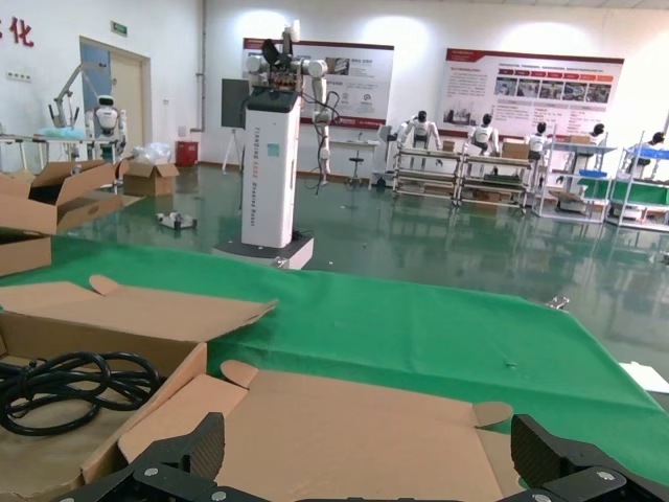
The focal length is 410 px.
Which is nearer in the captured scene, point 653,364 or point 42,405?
point 42,405

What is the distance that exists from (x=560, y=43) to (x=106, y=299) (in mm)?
7212

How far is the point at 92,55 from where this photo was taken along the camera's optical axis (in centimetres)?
530.7

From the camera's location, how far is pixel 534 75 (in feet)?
20.074

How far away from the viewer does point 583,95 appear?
6078 mm

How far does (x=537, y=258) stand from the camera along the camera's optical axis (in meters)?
4.034

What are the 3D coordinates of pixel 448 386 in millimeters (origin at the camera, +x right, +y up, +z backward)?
(135, -160, -491)

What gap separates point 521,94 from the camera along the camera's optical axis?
6215 millimetres

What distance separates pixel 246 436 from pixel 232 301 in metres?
0.322

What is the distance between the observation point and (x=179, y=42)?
21.397 feet

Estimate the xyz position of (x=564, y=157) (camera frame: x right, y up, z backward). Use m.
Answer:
(3.367, 1.418, -5.995)

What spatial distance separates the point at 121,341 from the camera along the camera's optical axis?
444mm

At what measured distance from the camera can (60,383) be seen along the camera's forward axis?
1.212 ft

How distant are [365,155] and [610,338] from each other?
4853mm

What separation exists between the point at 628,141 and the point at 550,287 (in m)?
4.242

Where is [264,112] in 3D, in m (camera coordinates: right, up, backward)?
(-0.422, 0.830, -2.406)

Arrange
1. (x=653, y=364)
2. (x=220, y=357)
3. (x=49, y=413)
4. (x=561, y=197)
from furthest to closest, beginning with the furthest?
(x=561, y=197)
(x=653, y=364)
(x=220, y=357)
(x=49, y=413)

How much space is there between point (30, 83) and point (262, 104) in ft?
12.949

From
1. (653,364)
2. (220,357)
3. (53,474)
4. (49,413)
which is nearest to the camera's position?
(53,474)

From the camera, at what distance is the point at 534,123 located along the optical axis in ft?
20.626

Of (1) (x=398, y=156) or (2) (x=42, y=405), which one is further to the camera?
(1) (x=398, y=156)

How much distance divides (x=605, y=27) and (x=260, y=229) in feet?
20.458

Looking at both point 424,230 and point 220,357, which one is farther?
point 424,230
